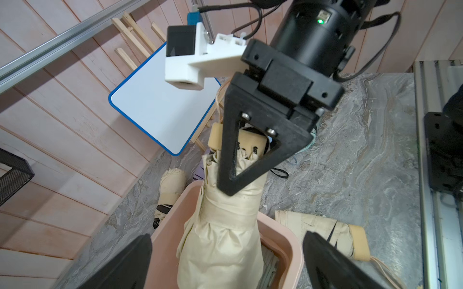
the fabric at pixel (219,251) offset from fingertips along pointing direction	1.8 cm
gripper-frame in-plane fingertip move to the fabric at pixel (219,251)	0.6 cm to the left / 3.9 cm down
